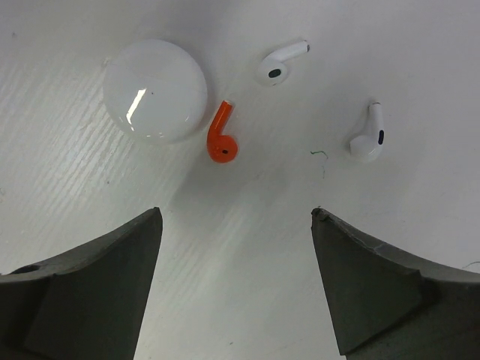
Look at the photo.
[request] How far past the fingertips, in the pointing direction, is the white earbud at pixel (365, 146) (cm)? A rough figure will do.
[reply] roughly 4 centimetres
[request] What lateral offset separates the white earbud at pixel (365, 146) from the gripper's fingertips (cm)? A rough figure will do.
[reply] right 7 centimetres
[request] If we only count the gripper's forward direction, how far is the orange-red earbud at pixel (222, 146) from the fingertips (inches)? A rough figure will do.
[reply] roughly 1 inch
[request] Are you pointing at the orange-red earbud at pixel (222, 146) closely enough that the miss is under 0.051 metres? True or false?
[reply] true
